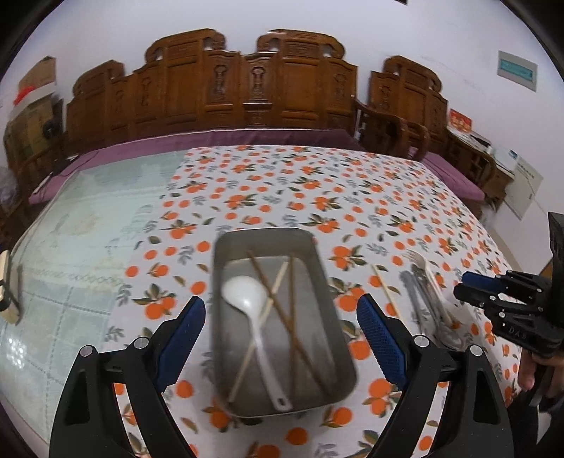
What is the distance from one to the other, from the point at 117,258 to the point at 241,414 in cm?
30.1

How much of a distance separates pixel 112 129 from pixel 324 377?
1.661 metres

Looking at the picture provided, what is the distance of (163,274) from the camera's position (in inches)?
10.66

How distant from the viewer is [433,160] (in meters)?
1.022

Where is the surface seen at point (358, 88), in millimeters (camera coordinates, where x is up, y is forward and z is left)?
(965, 1073, -492)

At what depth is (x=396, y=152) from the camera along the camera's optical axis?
28.94 inches

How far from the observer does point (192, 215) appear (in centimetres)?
36.4

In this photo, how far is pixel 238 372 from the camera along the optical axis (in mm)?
192

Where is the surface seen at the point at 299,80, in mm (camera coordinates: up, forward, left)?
(917, 1003, -103)

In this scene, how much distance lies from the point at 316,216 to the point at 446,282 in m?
0.267

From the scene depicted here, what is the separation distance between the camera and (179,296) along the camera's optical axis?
0.824ft

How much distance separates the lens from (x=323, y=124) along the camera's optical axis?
1.145 meters

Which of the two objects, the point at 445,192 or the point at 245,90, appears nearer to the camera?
the point at 445,192

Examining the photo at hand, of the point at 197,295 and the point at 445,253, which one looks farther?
the point at 445,253

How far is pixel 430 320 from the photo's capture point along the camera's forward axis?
241mm

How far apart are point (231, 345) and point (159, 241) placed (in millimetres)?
209

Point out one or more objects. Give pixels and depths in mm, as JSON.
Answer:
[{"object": "tray", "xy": [319, 268], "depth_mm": 246}]

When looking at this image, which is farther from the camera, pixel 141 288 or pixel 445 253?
pixel 445 253
